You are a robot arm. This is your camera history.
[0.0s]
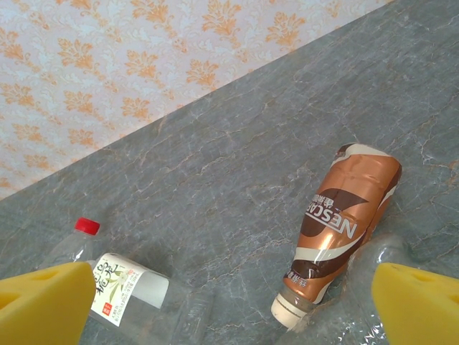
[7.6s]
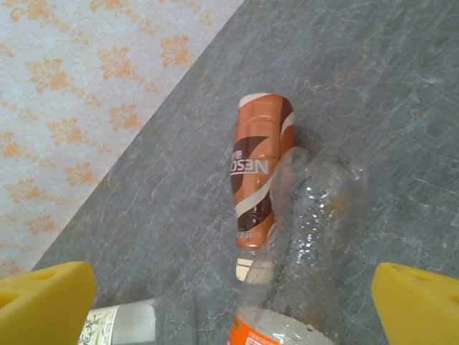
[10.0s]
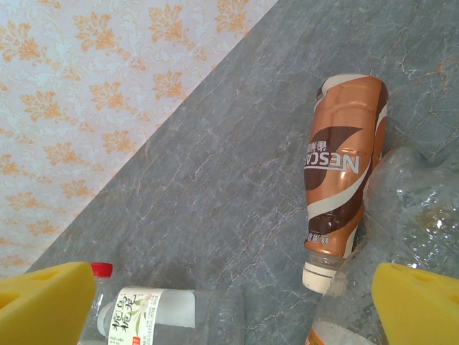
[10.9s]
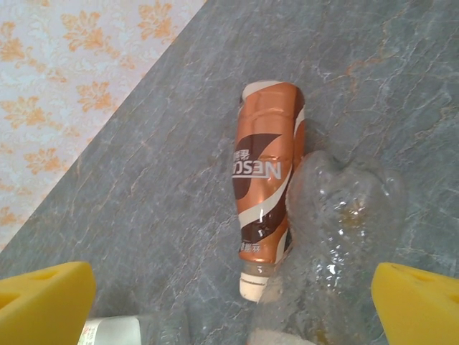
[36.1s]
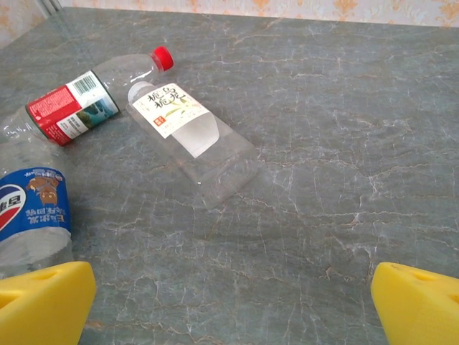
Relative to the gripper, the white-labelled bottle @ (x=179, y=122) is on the left.
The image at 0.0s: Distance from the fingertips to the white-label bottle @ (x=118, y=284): 0.26 m.
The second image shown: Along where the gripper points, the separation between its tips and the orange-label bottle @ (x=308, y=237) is 0.08 m.
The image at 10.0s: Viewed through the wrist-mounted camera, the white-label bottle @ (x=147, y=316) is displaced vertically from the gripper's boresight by 0.18 m down.
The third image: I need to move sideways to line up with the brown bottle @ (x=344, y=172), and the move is 0.08 m right.
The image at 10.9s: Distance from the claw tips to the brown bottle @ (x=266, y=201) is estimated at 0.11 m.
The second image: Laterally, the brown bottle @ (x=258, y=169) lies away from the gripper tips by 0.02 m right.
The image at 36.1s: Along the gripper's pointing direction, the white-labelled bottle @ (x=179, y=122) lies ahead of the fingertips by 0.21 m.
